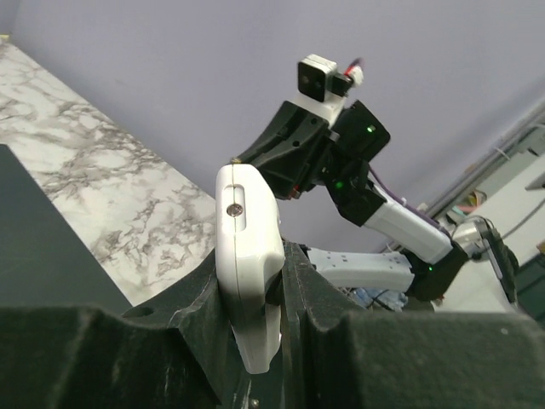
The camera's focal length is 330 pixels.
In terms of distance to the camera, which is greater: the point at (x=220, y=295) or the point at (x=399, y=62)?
the point at (x=399, y=62)
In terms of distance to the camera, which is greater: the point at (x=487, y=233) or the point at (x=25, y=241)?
the point at (x=487, y=233)
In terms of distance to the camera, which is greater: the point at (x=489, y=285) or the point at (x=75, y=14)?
the point at (x=489, y=285)
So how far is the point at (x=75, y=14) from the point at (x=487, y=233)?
approximately 101.5 centimeters
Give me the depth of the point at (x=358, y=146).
approximately 43.8 centimeters
